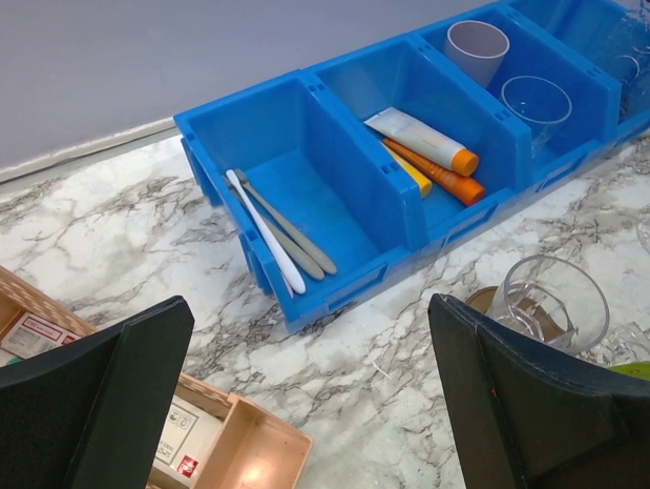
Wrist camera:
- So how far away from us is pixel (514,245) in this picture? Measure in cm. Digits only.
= 48.7
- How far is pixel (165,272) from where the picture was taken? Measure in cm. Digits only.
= 45.5
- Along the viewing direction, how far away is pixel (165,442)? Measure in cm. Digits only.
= 32.8
